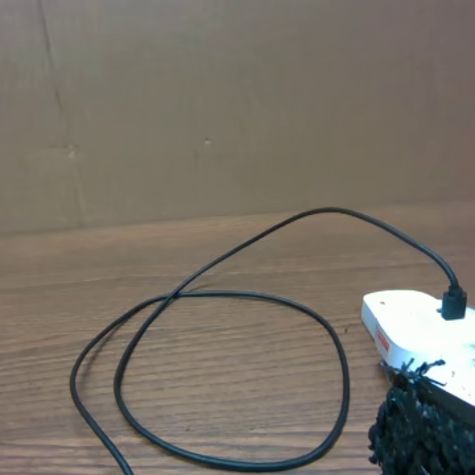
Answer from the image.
Which side of the black plug would you tap to send it toward the middle of the picture, right or left?
[A] left
[B] right
-> [B]
Which vertical edge of the picture, right or left, is nearest to the black plug?
[A] left
[B] right
-> [B]
To centre the white multi-outlet power strip in the photo, should the camera be panned right or left?
[A] right
[B] left
-> [A]
